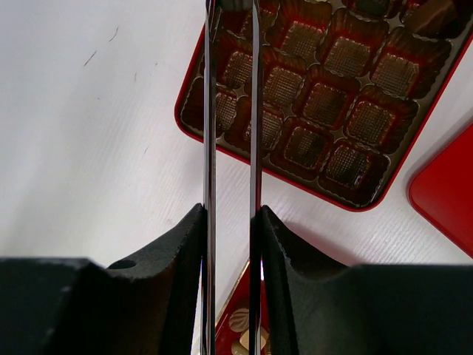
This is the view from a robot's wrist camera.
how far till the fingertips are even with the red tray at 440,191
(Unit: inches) 2.6 inches
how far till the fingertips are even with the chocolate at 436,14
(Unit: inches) 5.7 inches
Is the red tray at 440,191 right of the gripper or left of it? right
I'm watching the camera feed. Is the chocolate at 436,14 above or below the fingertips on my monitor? above
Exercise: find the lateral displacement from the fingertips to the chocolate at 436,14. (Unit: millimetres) right: 147 millimetres
